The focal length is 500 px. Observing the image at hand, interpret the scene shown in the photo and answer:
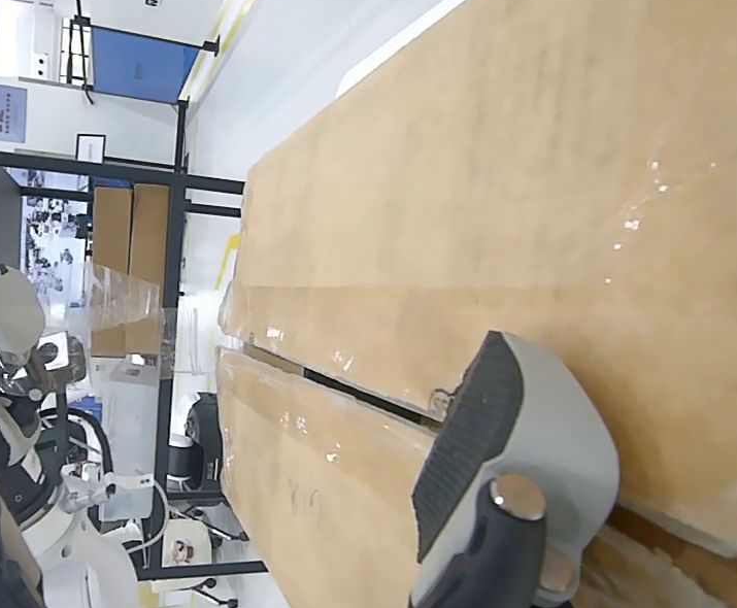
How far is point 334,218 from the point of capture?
0.666ft

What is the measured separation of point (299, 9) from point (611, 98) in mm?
2063

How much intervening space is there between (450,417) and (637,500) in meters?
0.034

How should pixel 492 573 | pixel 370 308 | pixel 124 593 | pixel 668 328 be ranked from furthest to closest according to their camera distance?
pixel 124 593 > pixel 370 308 > pixel 668 328 > pixel 492 573

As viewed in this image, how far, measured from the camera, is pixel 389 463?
0.164m

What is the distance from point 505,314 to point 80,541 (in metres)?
0.331

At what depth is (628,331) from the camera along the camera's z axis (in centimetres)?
10.1

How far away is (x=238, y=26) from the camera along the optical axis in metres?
2.472

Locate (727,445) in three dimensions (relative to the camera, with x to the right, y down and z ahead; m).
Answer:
(0.054, 0.022, 0.087)

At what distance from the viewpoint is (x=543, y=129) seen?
11.9 centimetres

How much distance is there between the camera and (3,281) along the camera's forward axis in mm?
237

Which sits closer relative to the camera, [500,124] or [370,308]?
[500,124]

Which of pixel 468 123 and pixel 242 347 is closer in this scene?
pixel 468 123

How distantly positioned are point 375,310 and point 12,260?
0.940 metres

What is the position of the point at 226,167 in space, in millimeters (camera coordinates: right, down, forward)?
(-701, -679, 2427)

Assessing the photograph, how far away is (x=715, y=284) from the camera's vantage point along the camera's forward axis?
89 mm

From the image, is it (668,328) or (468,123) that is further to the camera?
(468,123)

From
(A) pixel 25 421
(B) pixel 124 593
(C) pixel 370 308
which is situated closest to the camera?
(C) pixel 370 308

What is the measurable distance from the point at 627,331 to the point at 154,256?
789 mm

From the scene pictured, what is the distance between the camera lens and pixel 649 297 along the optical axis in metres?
0.099

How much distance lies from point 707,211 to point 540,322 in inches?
1.46

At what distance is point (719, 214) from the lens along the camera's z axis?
8.9cm

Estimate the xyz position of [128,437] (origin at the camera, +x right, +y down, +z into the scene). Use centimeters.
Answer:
(-40.5, 23.5, 79.3)
